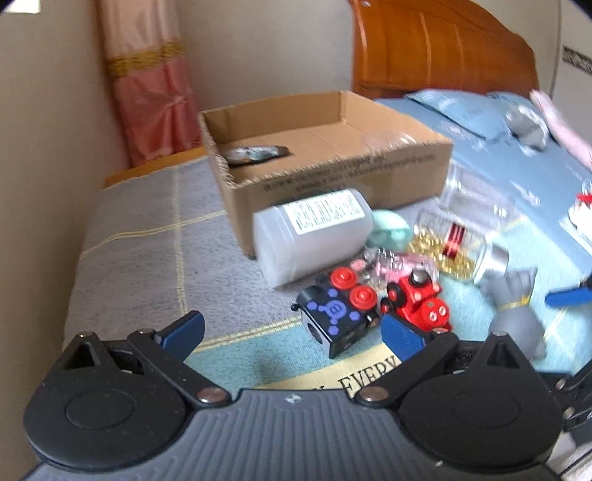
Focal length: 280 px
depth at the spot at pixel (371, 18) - 779 mm
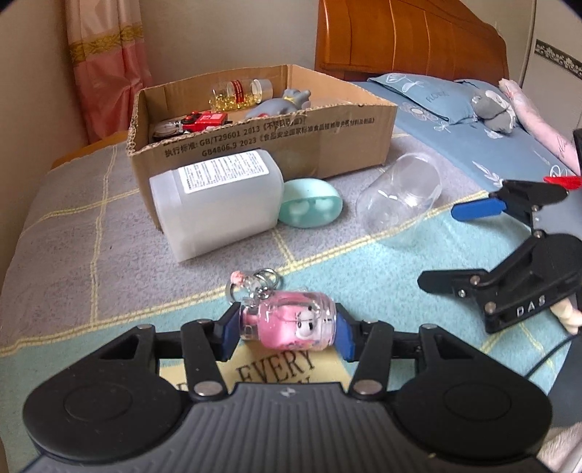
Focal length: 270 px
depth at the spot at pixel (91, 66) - 459 mm
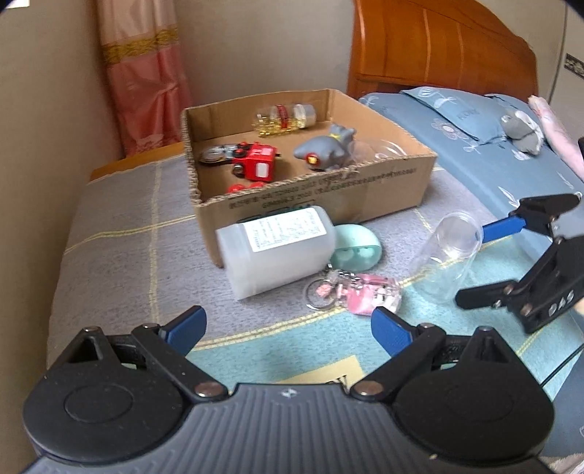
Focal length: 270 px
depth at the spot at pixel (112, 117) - 634 mm
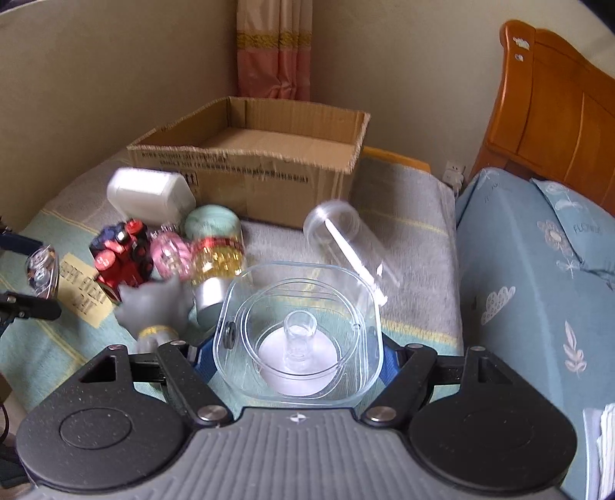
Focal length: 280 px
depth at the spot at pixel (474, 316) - 626 mm
